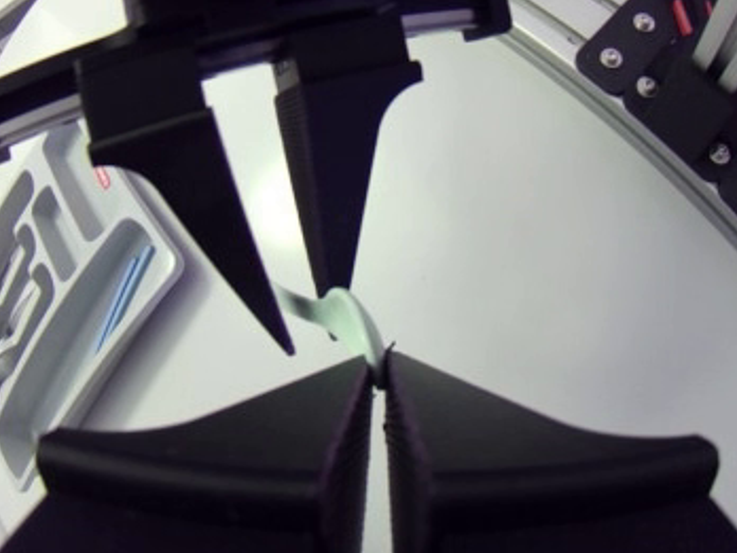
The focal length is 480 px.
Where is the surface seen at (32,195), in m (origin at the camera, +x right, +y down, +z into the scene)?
(-0.410, -0.089, 0.476)

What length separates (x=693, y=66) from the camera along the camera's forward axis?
7.40 inches

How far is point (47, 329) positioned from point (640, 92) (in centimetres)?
53.5

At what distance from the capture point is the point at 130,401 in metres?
0.409

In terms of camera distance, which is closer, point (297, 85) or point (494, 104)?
point (297, 85)

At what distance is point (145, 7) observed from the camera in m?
0.086

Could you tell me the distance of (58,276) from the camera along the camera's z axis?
0.399 meters

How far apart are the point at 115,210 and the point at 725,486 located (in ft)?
1.875

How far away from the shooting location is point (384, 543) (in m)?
0.316

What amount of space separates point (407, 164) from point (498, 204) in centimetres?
7.2

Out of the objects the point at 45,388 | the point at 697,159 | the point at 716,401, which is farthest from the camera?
the point at 45,388

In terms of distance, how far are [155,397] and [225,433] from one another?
1.301 ft

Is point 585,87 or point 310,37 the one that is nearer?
point 310,37

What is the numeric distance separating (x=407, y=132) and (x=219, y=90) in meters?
0.192

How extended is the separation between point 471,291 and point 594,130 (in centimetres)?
14.1

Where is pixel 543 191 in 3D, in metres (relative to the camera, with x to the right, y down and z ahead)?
(0.117, -0.056, 0.303)

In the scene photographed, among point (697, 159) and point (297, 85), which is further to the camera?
point (697, 159)

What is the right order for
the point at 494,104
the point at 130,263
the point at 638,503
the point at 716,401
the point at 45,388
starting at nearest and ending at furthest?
the point at 638,503 → the point at 716,401 → the point at 494,104 → the point at 130,263 → the point at 45,388

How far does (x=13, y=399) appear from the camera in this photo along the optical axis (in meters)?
0.418

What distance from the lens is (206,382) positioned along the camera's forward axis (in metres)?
0.379

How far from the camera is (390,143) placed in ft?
1.125

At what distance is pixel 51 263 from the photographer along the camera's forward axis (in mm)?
404

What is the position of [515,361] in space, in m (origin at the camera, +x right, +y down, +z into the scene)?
(0.096, 0.056, 0.300)
